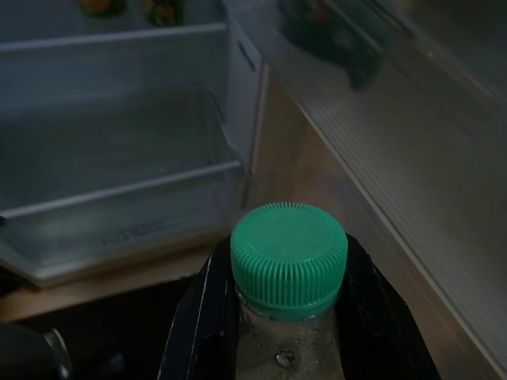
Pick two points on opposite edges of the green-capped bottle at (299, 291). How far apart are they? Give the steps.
Real span ≈ 2.3 cm
Edges: (238, 291), (338, 291)
Span in the image = 338 - 238 = 100 px
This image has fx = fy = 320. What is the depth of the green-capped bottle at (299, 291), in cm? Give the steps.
Distance from the camera = focal length × real span / span in the image = 320 × 2.3 / 100 = 7.4 cm
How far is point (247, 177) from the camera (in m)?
0.565
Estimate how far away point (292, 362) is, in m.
0.085
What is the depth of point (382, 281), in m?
0.076
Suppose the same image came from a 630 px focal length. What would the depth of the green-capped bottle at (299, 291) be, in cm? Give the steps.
Distance from the camera = focal length × real span / span in the image = 630 × 2.3 / 100 = 14.5 cm
